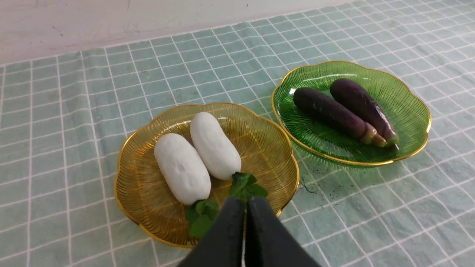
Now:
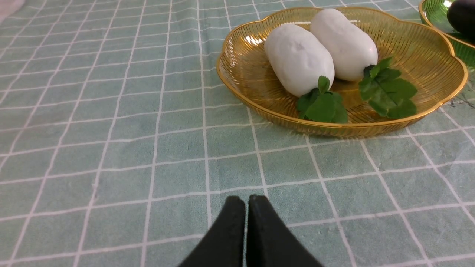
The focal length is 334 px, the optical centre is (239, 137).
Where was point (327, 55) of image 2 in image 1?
[203, 169]
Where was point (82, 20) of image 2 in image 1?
out of view
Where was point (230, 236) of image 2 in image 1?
on the gripper
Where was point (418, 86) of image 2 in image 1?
[273, 177]
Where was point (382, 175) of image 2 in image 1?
out of view
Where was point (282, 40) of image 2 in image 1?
[167, 158]
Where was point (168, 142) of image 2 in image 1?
out of view
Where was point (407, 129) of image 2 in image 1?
hidden
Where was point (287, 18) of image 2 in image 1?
[172, 118]
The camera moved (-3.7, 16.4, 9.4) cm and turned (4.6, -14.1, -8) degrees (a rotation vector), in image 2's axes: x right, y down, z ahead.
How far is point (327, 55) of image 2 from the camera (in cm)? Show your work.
Match in image 1: (203, 169)
Lens distortion: small
Without the rotation = (203, 169) rotated by (-4.6, 14.1, 8) degrees = (279, 197)
Disparity in y = 197 − 55 = 142 px
Pixels from centre = 197 − 137 = 60 px
Depth = (focal length × move down − pixels from centre × move ahead) ÷ disparity = (334 × 16.4 − 60 × 9.4) ÷ 142 = (5477.6 − 564) ÷ 142 = 4913.6 ÷ 142 = 34.6 cm
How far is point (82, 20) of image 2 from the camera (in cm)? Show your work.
Match in image 1: out of view, so can't triangulate
Depth by eye ≈ 56.0 cm
